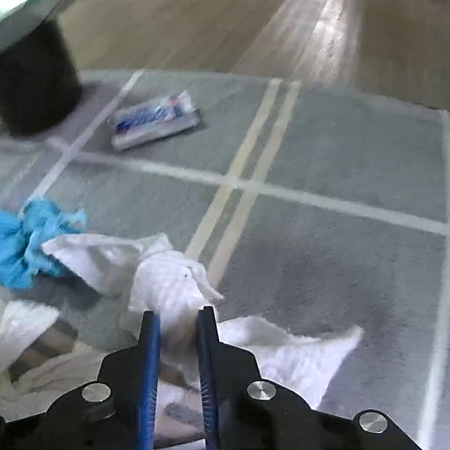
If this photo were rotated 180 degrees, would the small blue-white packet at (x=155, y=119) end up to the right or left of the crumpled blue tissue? left
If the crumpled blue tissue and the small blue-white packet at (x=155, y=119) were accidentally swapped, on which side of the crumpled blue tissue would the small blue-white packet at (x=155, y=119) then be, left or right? left
